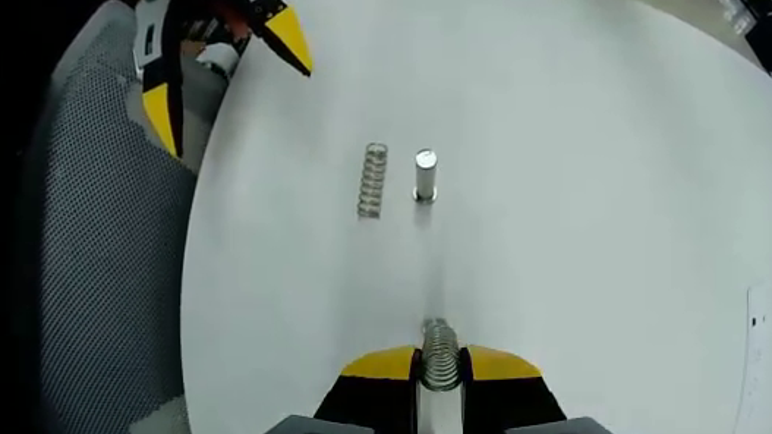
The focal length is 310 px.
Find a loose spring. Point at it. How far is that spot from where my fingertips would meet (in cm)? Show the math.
Where the fingertips would meet: pixel (438, 354), depth ≈ 12.5 cm
Loose spring: pixel (371, 178), depth ≈ 21.5 cm
Forward = object depth - fingertip depth = 21.5 - 12.5 = 9.0 cm
Right of the fingertips ≈ -4.5 cm
Down from the fingertips ≈ -8.6 cm
Total distance = sqrt(forward^2 + right^2 + down^2) = sqrt(9.0^2 + (-4.5)^2 + (-8.6)^2) = 13.2 cm
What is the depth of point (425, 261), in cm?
20.6
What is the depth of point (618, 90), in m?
0.262
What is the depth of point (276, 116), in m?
0.236
